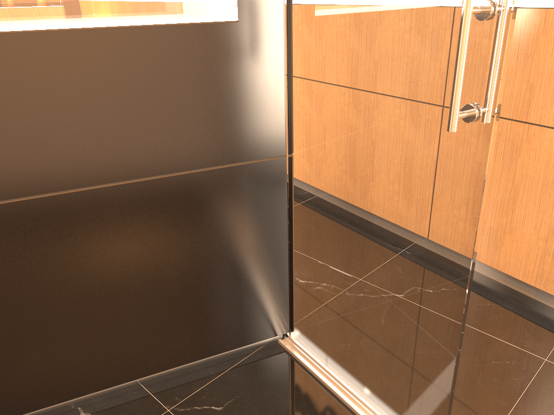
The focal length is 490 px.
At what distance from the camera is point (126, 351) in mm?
2002

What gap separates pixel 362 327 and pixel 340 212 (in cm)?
45

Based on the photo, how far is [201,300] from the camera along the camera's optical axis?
2.06 m

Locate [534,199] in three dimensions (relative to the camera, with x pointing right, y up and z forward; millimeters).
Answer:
(1279, 38, 2437)

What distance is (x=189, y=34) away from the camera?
1655mm

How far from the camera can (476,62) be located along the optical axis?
120 centimetres

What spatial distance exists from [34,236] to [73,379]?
639 millimetres

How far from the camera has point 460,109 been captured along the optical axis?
1267 mm

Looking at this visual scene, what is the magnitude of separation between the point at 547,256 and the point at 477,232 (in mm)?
1410

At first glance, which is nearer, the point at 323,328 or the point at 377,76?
the point at 377,76

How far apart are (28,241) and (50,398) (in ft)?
2.24

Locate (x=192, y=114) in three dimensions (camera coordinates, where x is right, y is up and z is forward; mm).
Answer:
(-301, 333, 1759)

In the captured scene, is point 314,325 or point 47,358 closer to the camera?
point 47,358

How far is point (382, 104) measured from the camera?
1482mm

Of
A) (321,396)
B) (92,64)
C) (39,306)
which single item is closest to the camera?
(92,64)

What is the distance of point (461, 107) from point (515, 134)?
4.51 feet

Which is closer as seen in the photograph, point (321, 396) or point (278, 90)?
point (278, 90)

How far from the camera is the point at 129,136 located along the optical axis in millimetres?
1696

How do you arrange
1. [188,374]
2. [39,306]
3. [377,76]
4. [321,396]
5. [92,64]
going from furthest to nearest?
[188,374] > [321,396] > [39,306] > [92,64] > [377,76]

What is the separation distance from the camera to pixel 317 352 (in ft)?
7.09

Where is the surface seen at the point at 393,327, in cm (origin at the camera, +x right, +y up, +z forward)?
(40, -41, 170)

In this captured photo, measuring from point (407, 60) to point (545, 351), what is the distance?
5.40 ft

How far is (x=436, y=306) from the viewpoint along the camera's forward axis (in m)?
1.51
